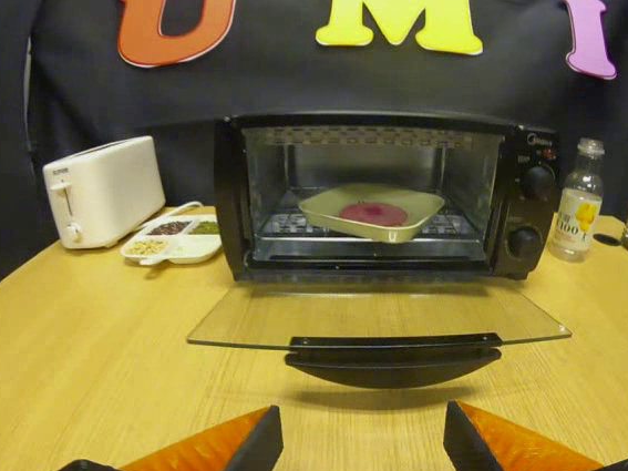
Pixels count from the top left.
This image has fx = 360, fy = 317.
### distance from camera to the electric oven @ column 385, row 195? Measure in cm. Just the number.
43.4

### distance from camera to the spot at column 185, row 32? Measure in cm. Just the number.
57.0

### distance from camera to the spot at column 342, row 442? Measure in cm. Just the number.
18.1

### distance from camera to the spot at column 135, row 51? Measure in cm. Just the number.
57.9

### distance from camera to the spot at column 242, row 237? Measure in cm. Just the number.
33.6

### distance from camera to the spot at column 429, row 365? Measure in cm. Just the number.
17.7

